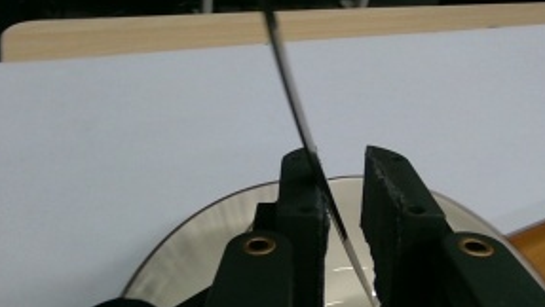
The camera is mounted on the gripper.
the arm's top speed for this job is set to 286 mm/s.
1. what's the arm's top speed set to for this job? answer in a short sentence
the top speed is set to 286 mm/s.
2. What's the 3D distance the spot at <500, 35> to the spot at <166, 188>?
About 0.430 m
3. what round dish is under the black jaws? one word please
plate
4. Between the plate at pixel <179, 256> and the spot at <458, 16>, how far is it?
About 0.499 m
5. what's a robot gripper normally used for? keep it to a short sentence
it's used for grabbing and holding things.
6. closer one? the spot at <61, 112> / the plate at pixel <179, 256>
The plate at pixel <179, 256>
7. How far is the spot at <166, 188> from me, looking through this camera?
About 0.245 m
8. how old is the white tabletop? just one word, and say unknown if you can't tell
unknown
